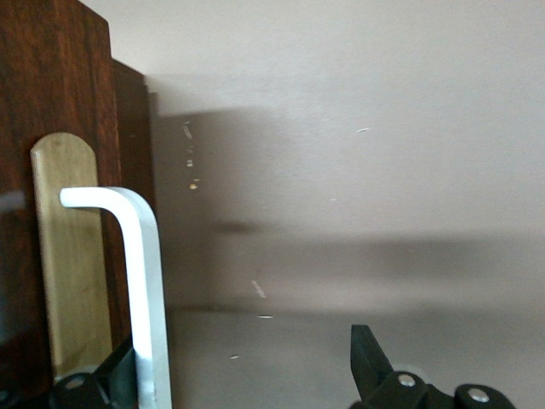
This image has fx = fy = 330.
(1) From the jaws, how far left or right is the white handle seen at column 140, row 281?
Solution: Left: 0.039 m
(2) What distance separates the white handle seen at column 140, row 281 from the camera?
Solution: 0.120 m
